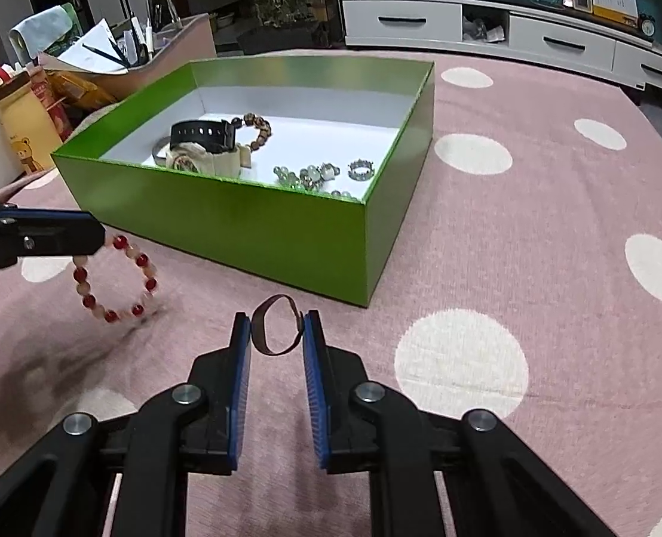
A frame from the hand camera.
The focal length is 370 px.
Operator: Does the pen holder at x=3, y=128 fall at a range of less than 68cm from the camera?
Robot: Yes
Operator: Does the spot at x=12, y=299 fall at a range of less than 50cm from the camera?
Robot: Yes
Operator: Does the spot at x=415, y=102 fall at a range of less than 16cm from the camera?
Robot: No
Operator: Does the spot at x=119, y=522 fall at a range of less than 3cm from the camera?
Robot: No
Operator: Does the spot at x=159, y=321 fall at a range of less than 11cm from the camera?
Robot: No
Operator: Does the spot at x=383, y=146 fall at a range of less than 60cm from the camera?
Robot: Yes
